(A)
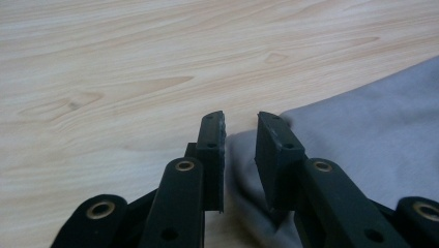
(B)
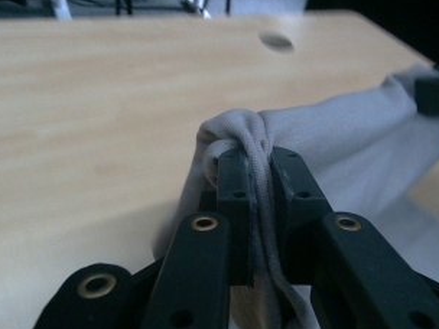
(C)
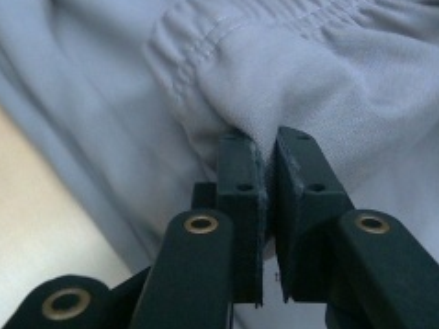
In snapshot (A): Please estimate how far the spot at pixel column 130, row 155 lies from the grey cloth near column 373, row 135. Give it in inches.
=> 6.6 inches.
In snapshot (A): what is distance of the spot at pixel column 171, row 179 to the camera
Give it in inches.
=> 2.6 inches.
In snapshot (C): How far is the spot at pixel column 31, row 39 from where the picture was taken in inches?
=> 7.0 inches.
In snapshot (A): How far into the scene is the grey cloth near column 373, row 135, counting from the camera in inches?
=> 6.1 inches.
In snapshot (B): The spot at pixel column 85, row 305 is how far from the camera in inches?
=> 2.1 inches.
